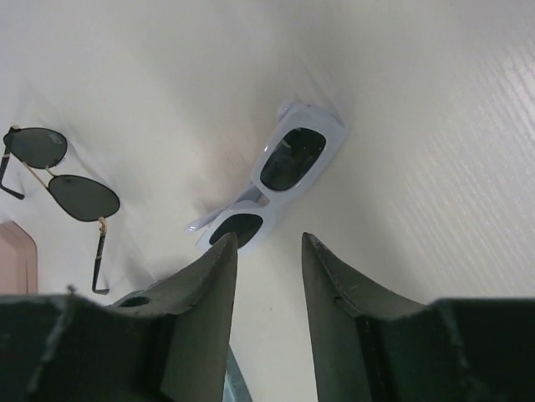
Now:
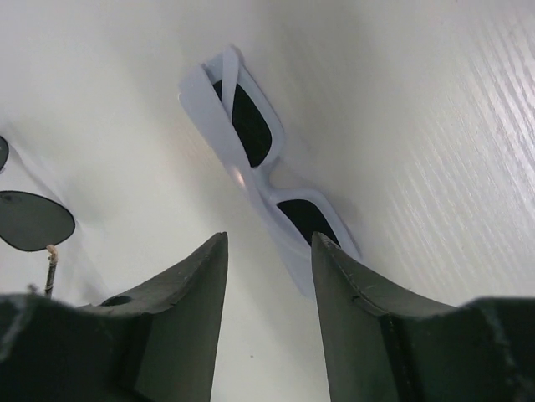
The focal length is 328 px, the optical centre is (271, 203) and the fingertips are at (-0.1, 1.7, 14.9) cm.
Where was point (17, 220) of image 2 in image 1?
[75, 197]
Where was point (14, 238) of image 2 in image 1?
[73, 210]
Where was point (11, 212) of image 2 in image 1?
[70, 191]
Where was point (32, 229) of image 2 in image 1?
[86, 204]
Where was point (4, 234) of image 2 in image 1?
[66, 207]
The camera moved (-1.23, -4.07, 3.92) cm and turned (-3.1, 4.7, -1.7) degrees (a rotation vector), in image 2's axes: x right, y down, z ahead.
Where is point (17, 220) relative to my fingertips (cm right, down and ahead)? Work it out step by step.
Same point in image 1: (75, 197)
Lens distortion: small
With the camera's turn undone = (75, 197) rotated by (3.1, -4.7, 1.7) degrees = (36, 172)
Disparity in y = 172 - 220 = -48 px
Pixels from centre = 172 - 203 = -31 px
Depth = (focal length · move down - pixels from centre · move ahead) / disparity = (328 · (-4.07) - (-31) · 3.92) / (-48) = (-1334.96 - (-121.52)) / (-48) = -1213.44 / (-48) = 25.3 cm
Right of the camera ≈ -19.9 cm
Down from the camera ≈ 1.3 cm
Offset = (right, down, depth) - fingertips = (-19.9, 1.3, 25.3) - (-0.1, 1.7, 14.9) = (-19.8, -0.4, 10.4) cm
If I closed now, would that point be between the fingertips? no
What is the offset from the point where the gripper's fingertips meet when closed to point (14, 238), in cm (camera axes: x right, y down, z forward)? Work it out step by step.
Same point in image 1: (73, 210)
Lens distortion: small
With the camera's turn undone = (73, 210) rotated by (3.1, -4.7, 1.7) degrees = (34, 186)
Disparity in y = 186 - 238 = -52 px
Pixels from centre = 186 - 203 = -17 px
Depth = (focal length · move down - pixels from centre · move ahead) / disparity = (328 · (-4.07) - (-17) · 3.92) / (-52) = (-1334.96 - (-66.64)) / (-52) = -1268.32 / (-52) = 24.4 cm
Right of the camera ≈ -19.4 cm
Down from the camera ≈ 2.6 cm
Offset = (right, down, depth) - fingertips = (-19.4, 2.6, 24.4) - (-0.1, 1.7, 14.9) = (-19.3, 0.9, 9.5) cm
If I closed now, would that point be between the fingertips? no
